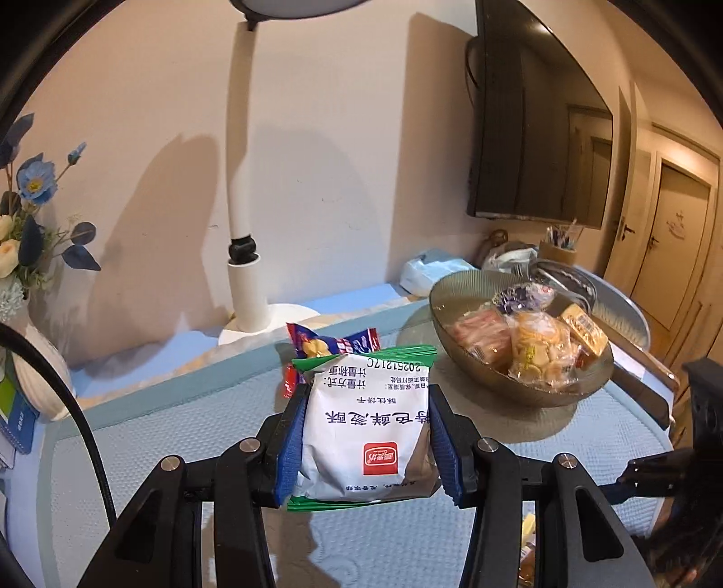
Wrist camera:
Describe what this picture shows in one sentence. A black gripper with blue pads holds a white and green snack packet above a table with a pale blue cloth, with a bowl of wrapped snacks, a lamp, artificial-looking flowers and a wall-mounted screen around it.
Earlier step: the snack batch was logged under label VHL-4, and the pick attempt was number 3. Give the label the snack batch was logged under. The snack batch was logged under label VHL-4.
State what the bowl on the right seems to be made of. It seems to be made of tinted, see-through glass or plastic.
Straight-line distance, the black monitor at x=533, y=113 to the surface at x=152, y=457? 79.4 cm
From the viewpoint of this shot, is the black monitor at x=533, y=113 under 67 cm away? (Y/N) Y
